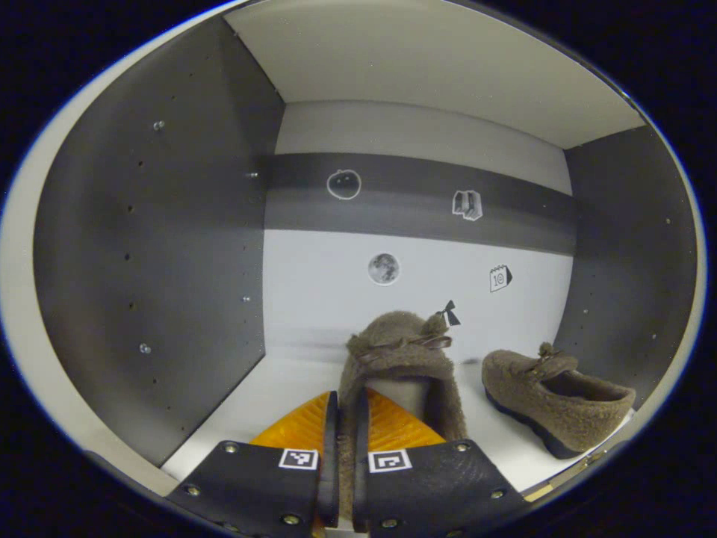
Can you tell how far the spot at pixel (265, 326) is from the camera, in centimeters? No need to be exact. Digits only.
31
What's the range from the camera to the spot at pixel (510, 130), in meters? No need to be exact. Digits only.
0.26
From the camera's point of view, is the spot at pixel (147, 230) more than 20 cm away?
No.
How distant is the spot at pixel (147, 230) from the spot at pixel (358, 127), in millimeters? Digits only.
291
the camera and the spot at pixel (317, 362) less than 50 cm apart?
Yes.
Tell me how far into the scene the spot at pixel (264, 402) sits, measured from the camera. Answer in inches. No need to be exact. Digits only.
9
